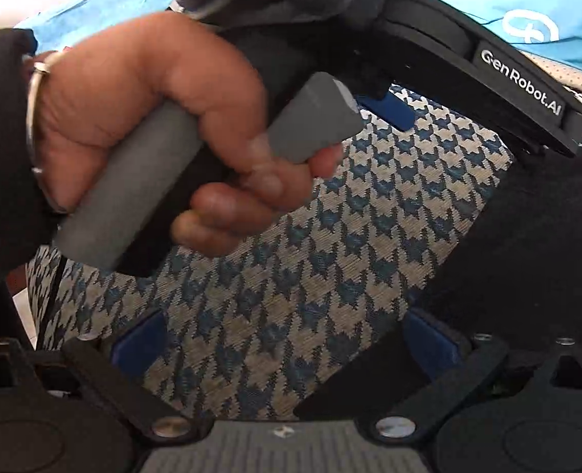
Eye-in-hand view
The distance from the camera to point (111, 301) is 19.9cm.
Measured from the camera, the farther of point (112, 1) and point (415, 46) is point (112, 1).
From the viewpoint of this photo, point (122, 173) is 12.0cm away.
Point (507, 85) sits 9.6cm from the camera.
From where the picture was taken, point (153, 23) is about 10.3cm away.
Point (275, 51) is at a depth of 11.7cm.
